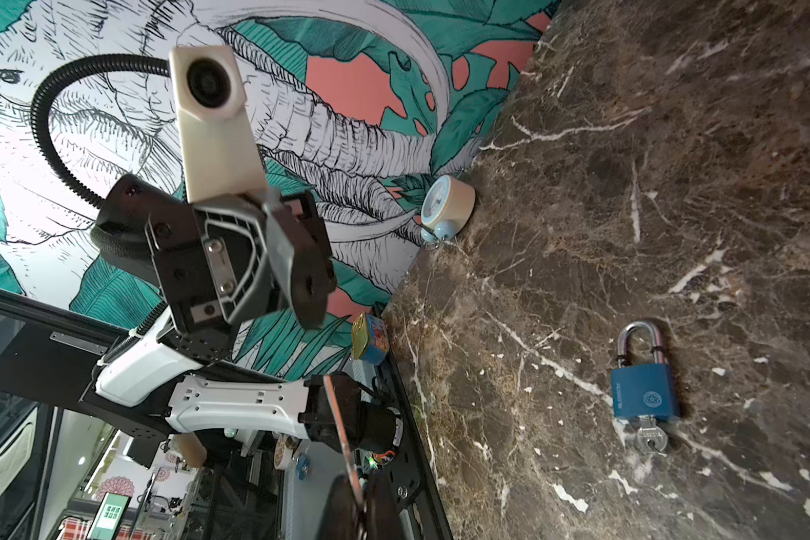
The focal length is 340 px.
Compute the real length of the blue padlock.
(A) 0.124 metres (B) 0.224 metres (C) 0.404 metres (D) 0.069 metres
(D) 0.069 metres
